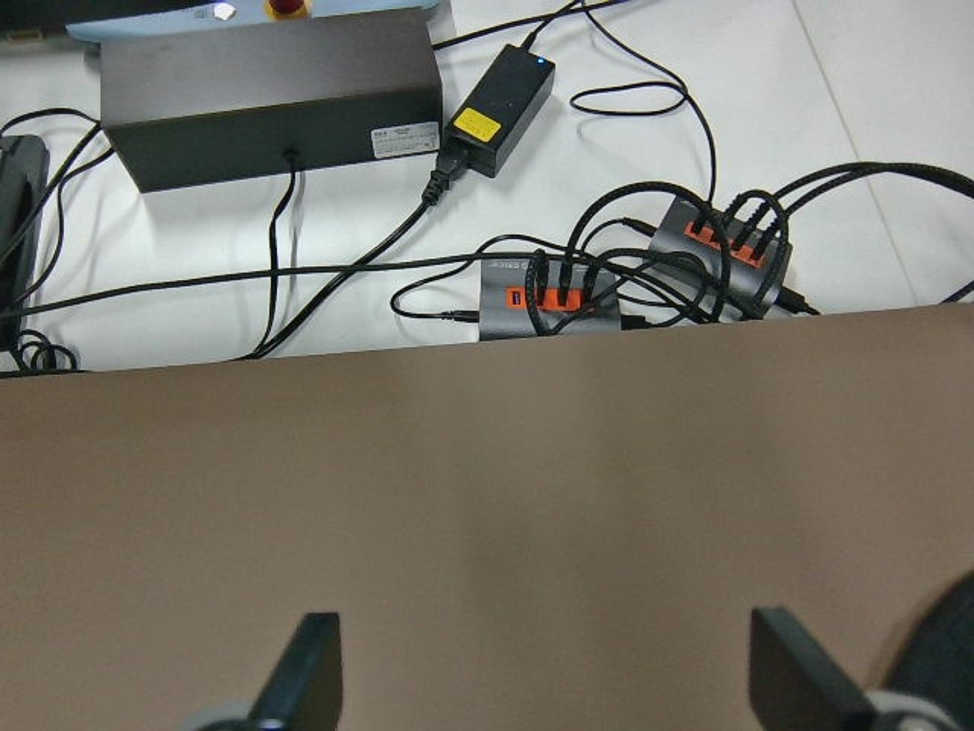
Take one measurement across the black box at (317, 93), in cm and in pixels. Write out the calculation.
Physical size ≈ 20.8 cm
Edges: (102, 119), (440, 79)
Size in pixels = √((440 − 102)² + (119 − 79)²) = 340 px
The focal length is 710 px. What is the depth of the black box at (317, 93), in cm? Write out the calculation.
Depth = focal length × physical size ÷ size in pixels = 710 × 20.8 ÷ 340 = 43.4 cm
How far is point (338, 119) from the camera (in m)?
0.464
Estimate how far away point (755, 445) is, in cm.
37.6
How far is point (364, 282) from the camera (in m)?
0.468
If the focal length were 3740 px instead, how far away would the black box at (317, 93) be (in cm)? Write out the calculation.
Depth = focal length × physical size ÷ size in pixels = 3740 × 20.8 ÷ 340 = 228.8 cm
